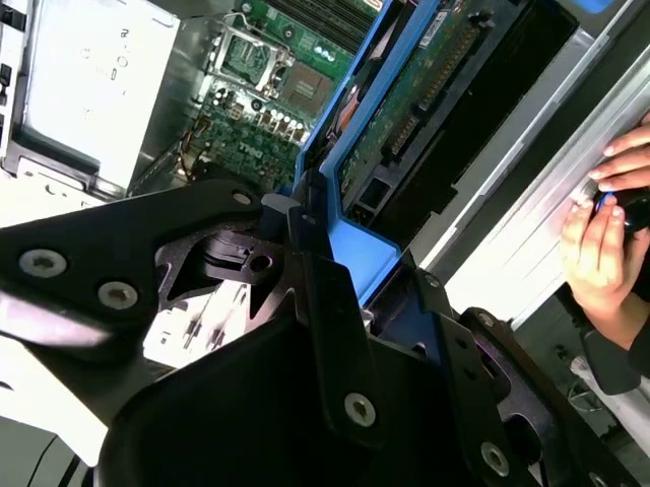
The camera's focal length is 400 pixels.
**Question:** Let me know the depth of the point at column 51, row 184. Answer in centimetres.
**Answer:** Looks like 28.4 cm.

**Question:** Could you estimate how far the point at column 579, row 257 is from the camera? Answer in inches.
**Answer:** The camera is 18.6 in from the point at column 579, row 257.

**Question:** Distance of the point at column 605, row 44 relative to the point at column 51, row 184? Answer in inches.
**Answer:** It comes to 15.0 in.

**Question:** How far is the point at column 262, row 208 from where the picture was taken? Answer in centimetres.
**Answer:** I'd say 11.6 cm.

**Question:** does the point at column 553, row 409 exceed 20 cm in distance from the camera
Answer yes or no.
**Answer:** No.

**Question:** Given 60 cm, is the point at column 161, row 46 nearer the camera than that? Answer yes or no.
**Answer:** Yes.

